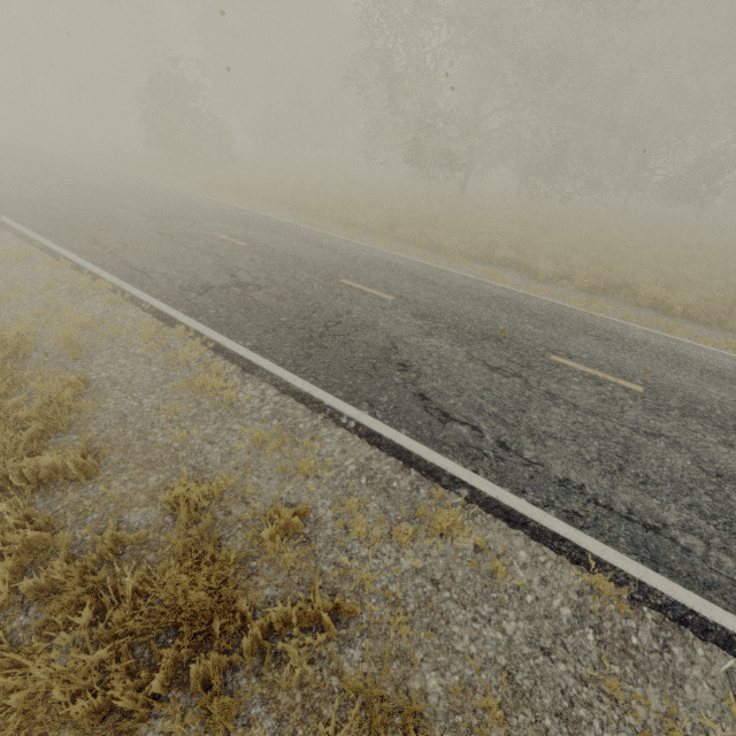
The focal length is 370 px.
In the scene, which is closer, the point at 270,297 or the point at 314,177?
the point at 270,297

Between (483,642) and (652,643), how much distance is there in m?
1.50

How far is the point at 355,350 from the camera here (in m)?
6.38

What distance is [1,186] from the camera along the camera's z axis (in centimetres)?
1334

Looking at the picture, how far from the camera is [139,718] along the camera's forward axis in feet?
7.96

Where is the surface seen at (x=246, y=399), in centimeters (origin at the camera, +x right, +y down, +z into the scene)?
(-175, 46, 531)

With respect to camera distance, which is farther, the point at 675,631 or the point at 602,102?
the point at 602,102

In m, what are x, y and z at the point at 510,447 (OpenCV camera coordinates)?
(1.84, 1.04, 4.77)

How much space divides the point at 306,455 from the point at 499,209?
21368 millimetres

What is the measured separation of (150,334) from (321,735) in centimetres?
599

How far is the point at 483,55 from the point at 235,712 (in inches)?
1063

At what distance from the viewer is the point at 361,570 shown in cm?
346

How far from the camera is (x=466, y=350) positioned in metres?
6.71

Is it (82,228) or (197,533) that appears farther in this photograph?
(82,228)

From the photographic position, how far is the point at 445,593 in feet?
11.0

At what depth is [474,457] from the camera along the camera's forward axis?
4602 mm

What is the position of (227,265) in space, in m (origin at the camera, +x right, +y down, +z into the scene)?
(-3.46, -2.53, 9.05)

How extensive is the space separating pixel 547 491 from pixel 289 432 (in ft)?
10.6

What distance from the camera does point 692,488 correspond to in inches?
176

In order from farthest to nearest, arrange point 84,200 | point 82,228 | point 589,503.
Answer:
1. point 84,200
2. point 82,228
3. point 589,503

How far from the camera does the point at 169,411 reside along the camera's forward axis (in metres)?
4.96

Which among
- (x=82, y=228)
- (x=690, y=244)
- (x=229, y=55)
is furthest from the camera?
(x=229, y=55)

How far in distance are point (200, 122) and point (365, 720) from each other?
30.2 m
